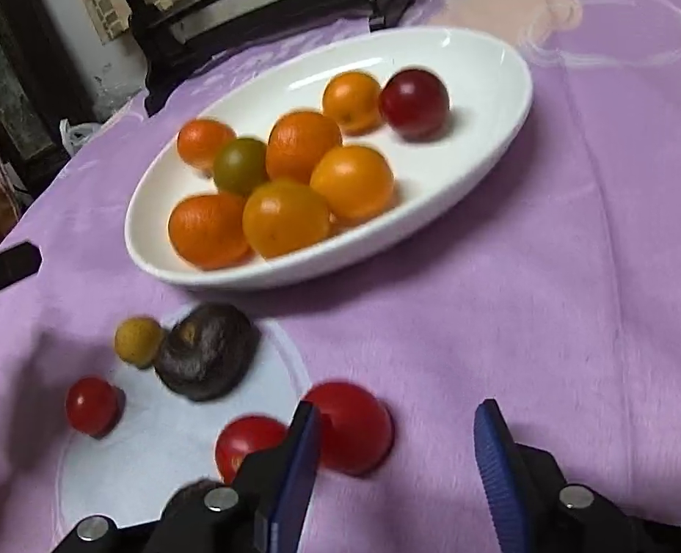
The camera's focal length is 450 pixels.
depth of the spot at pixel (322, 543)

about 127 millimetres

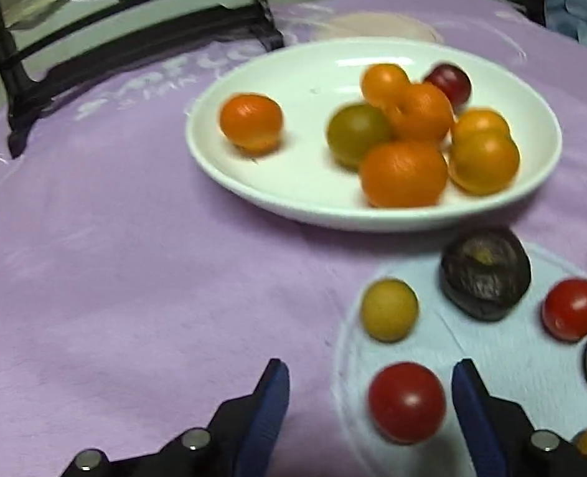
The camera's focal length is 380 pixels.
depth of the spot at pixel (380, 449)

about 126 millimetres

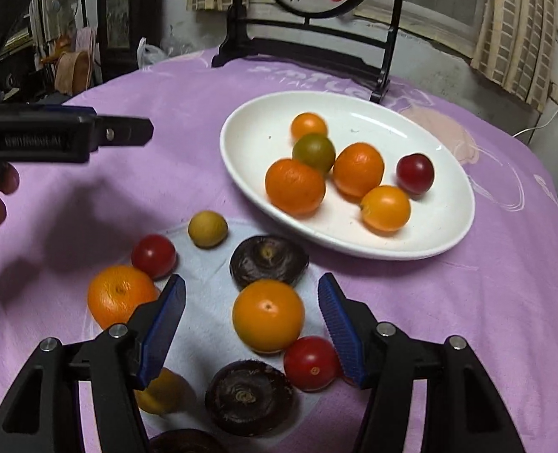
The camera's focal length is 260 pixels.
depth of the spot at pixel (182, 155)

about 247 millimetres

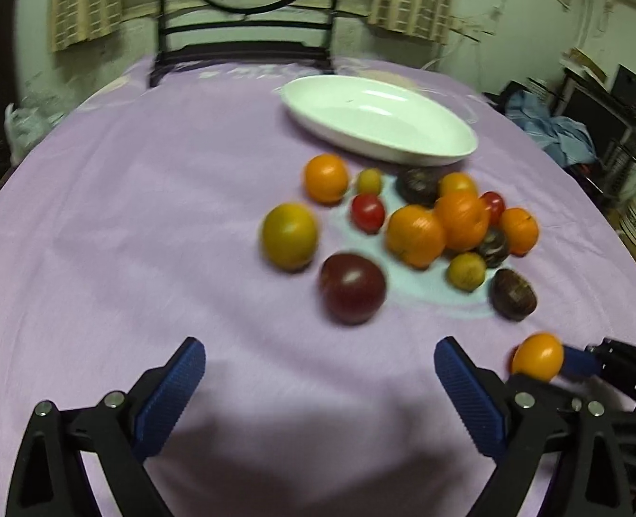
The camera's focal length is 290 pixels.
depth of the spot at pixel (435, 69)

about 1073 millimetres

